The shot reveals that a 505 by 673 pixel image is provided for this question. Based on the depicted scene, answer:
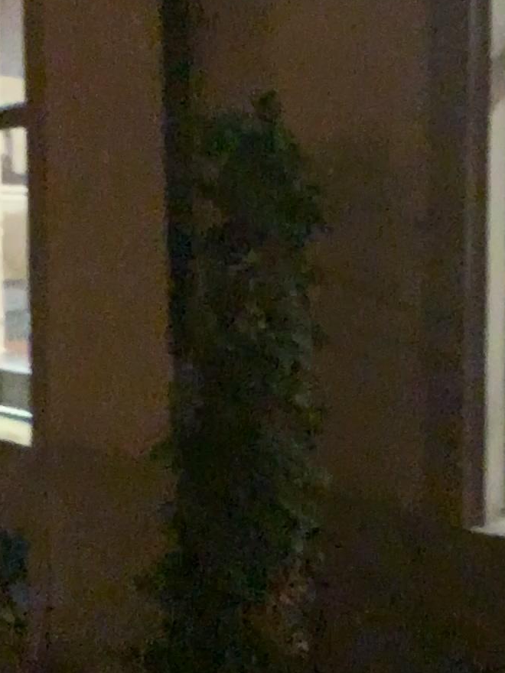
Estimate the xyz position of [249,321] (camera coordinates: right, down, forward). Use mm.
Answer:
(-8, -42, 3457)

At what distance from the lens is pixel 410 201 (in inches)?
141

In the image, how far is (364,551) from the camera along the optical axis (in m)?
3.72

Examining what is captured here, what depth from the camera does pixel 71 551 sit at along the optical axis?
15.5 ft

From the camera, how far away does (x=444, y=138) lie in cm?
348

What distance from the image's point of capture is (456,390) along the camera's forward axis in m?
3.54

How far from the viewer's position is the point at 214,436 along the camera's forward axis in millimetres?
3432

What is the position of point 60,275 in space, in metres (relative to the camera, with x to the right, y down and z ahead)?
(-0.74, -0.23, 4.74)

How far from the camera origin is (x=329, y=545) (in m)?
3.73

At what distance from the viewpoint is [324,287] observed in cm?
366

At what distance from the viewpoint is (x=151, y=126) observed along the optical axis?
4.34 m

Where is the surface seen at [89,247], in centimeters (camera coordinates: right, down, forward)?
(-61, -33, 459)

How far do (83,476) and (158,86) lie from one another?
1501 millimetres
